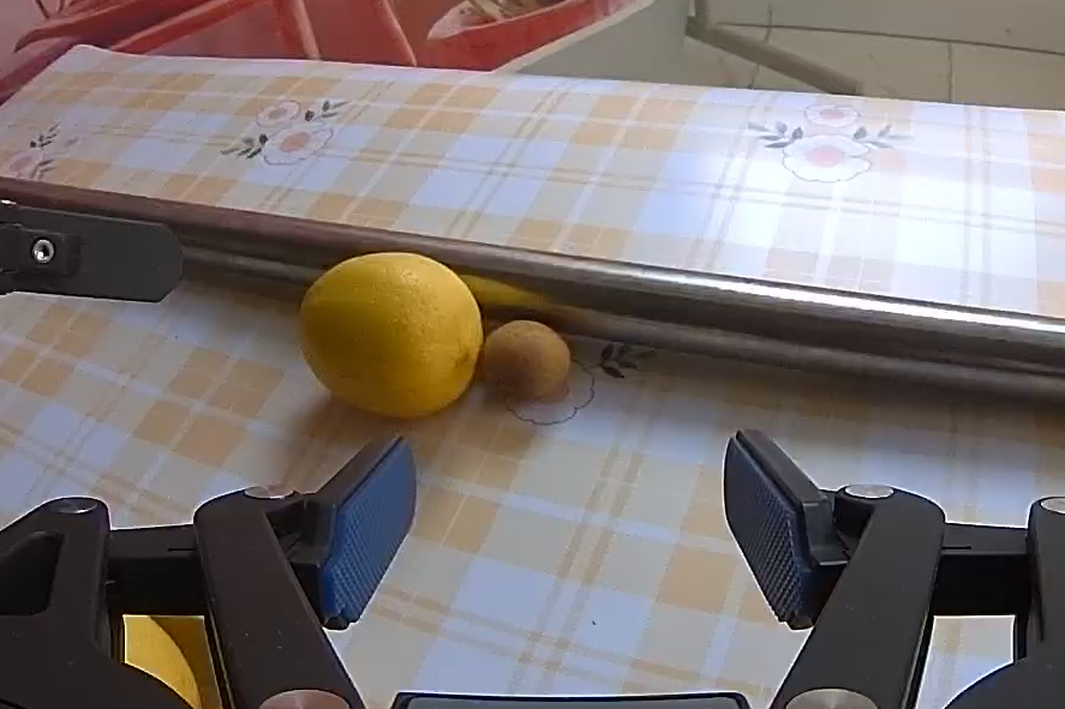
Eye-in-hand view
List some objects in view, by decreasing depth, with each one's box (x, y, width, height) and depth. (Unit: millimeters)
1. small brown ball: [479, 320, 93, 82]; 289 mm
2. yellow lemon: [300, 253, 184, 166]; 274 mm

